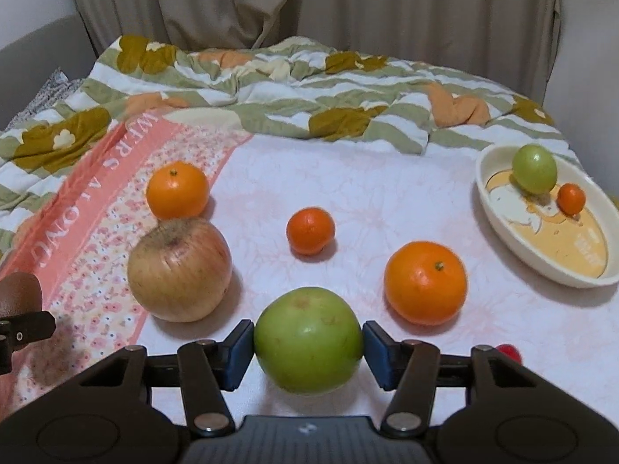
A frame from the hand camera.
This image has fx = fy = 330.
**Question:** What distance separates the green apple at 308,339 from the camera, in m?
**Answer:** Around 0.120 m

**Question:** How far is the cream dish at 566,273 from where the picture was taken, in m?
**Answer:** Around 0.197 m

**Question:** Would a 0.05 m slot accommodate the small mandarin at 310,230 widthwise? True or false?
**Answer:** True

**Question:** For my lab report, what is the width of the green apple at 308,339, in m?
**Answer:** Around 0.044 m

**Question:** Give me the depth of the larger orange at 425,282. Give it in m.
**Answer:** Around 0.194 m

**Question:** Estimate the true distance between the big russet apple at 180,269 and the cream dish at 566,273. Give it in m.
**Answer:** Around 0.278 m

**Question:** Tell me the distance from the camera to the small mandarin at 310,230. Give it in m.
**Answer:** Around 0.240 m

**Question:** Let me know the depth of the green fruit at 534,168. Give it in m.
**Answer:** Around 0.273 m

